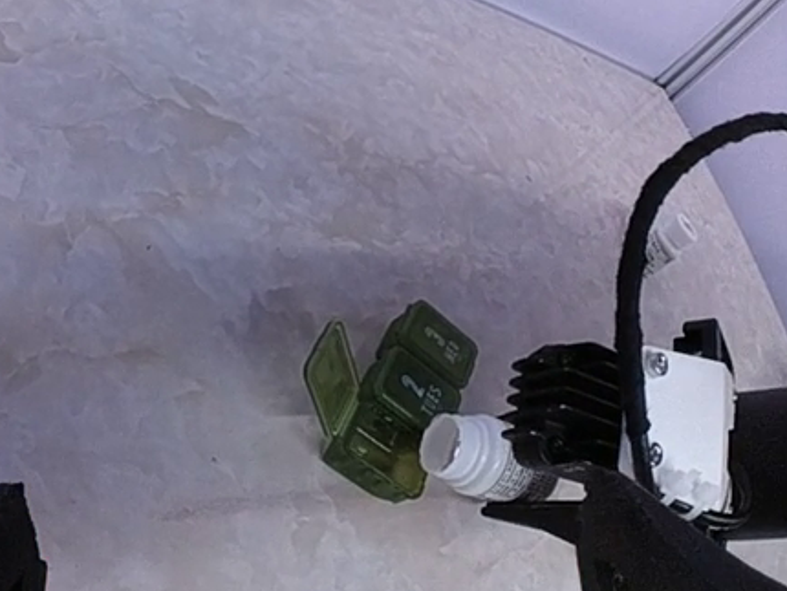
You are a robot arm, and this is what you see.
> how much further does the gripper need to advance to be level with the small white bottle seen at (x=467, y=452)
The remaining forward travel before the fingers are even with the small white bottle seen at (x=467, y=452) is 0.099 metres.
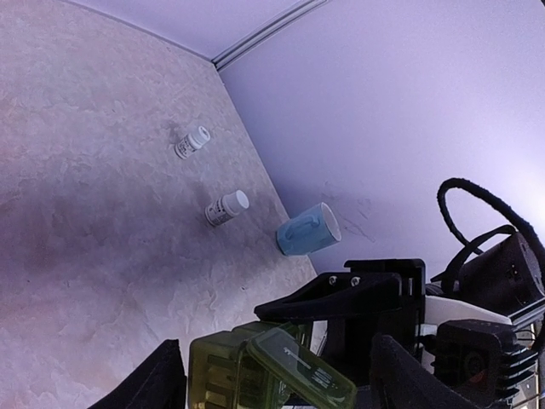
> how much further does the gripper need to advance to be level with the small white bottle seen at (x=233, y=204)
The remaining forward travel before the fingers are even with the small white bottle seen at (x=233, y=204) is 0.309 metres.
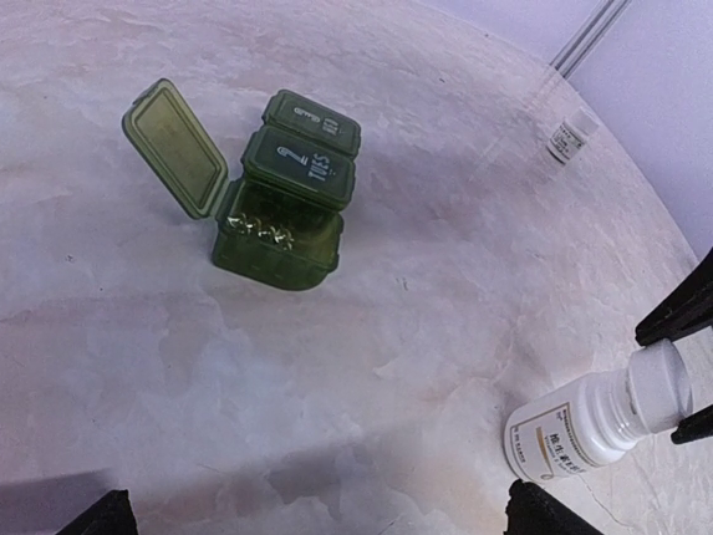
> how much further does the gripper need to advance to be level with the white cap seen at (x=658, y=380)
The remaining forward travel before the fingers are even with the white cap seen at (x=658, y=380) is 0.016 metres.
